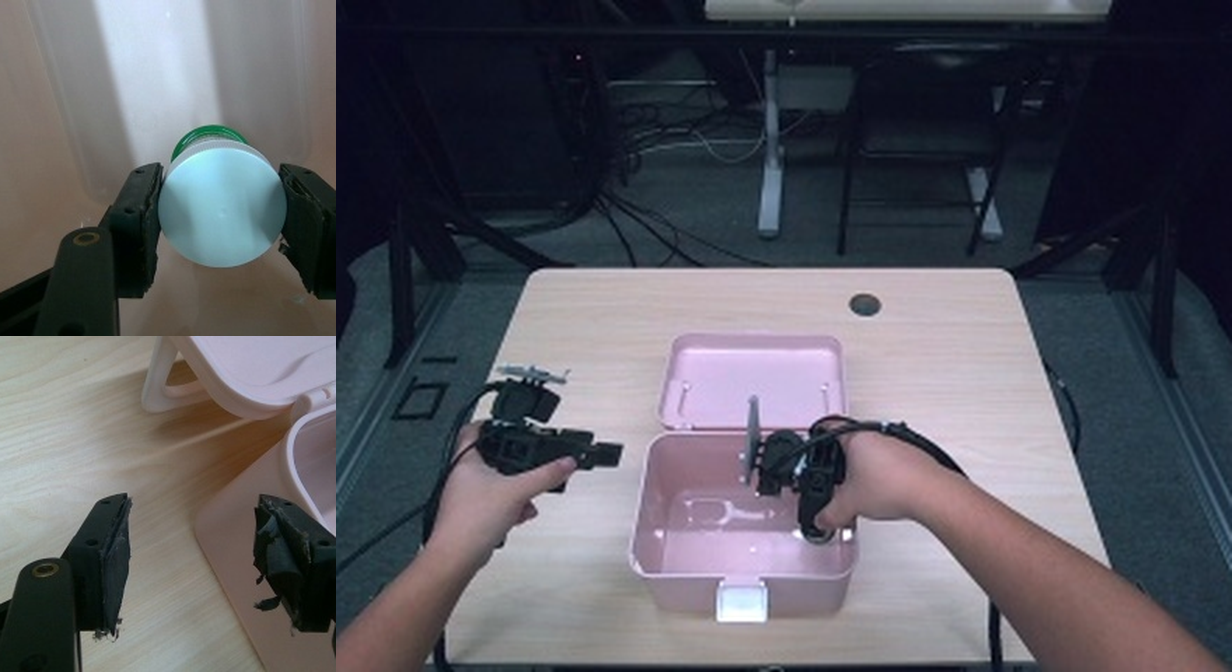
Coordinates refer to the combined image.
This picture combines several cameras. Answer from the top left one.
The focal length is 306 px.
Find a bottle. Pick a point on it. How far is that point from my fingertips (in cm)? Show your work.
Where the fingertips would meet: at (216, 185), depth ≈ 11.2 cm
Bottle: at (222, 209), depth ≈ 8.8 cm
Forward = object depth - fingertip depth = 8.8 - 11.2 = -2.4 cm
Right of the fingertips ≈ 0.0 cm
Down from the fingertips ≈ 0.5 cm
Straight-line distance = √(forward² + right² + down²) = √((-2.4)² + 0.0² + 0.5²) = 2.5 cm
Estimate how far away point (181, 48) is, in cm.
16.3
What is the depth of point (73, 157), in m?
0.178
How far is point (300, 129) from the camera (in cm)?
17.8
